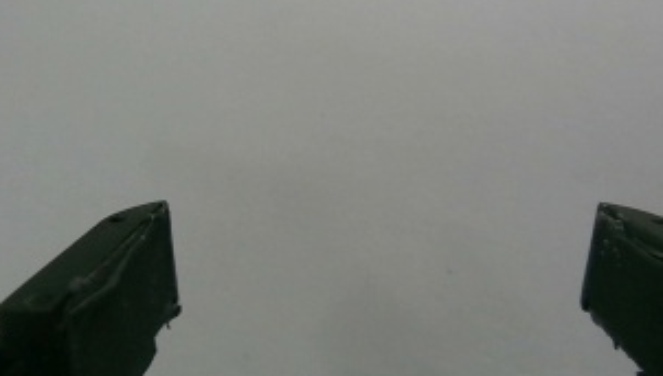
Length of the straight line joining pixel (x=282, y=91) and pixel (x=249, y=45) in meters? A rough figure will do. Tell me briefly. Estimated: 0.04 meters.
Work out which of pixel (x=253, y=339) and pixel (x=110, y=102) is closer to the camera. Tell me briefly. Pixel (x=253, y=339).
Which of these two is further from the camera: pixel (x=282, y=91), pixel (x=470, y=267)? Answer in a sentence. That's pixel (x=282, y=91).
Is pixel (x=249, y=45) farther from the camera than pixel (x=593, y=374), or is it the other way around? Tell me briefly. pixel (x=249, y=45)
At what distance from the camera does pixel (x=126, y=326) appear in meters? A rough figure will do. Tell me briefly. 0.08 meters.
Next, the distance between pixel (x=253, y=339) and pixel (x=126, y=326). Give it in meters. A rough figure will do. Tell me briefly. About 0.08 meters apart.
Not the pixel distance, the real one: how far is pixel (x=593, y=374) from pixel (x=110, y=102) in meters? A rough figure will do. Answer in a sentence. It comes to 0.21 meters.
